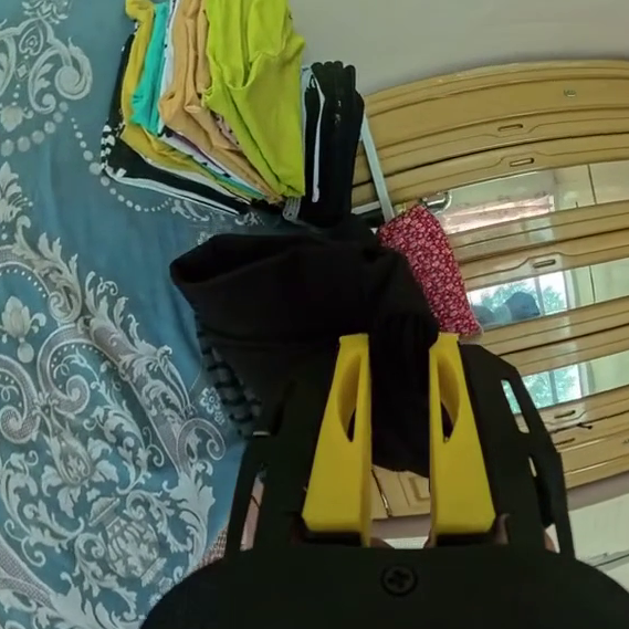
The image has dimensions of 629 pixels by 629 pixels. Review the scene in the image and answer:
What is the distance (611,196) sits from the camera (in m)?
0.89

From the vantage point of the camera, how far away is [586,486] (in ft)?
3.61

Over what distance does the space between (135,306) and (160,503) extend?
0.27 metres

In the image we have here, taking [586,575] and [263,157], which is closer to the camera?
[586,575]

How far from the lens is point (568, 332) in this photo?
1.06 metres

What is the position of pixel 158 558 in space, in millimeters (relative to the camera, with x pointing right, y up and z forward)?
(-227, -299, 311)

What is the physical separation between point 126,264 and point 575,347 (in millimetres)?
1578

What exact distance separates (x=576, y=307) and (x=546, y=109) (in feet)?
2.91

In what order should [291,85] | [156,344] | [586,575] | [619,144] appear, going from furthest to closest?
[619,144] → [291,85] → [156,344] → [586,575]

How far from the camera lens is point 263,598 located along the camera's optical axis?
4.2cm

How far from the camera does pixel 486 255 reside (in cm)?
114.9

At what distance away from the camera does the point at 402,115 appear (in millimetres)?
1135

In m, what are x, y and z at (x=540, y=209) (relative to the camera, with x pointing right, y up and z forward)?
(0.892, 0.467, 1.025)

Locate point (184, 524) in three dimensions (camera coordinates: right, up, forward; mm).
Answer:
(-204, -283, 371)

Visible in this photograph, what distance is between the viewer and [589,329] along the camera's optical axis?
3.360 feet

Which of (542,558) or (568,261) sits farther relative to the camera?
(568,261)

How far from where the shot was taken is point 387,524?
1613 mm

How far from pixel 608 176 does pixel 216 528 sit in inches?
69.09

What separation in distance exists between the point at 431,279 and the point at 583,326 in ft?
2.94

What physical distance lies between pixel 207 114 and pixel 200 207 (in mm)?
252

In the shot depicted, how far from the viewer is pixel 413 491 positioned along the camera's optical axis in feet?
5.04

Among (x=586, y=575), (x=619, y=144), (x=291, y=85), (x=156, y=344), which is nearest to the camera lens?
(x=586, y=575)
